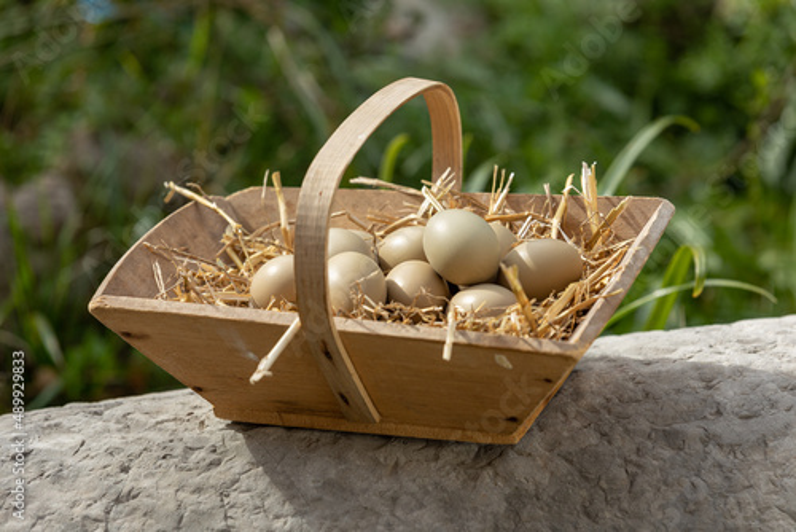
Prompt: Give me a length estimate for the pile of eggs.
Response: It's 0.167 m long.

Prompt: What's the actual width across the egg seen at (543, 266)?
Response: Close to 0.030 m.

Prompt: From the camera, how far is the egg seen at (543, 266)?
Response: The depth is 0.691 m.

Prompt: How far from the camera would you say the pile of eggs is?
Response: About 0.702 m.

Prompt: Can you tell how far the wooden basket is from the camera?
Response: Approximately 0.632 m.

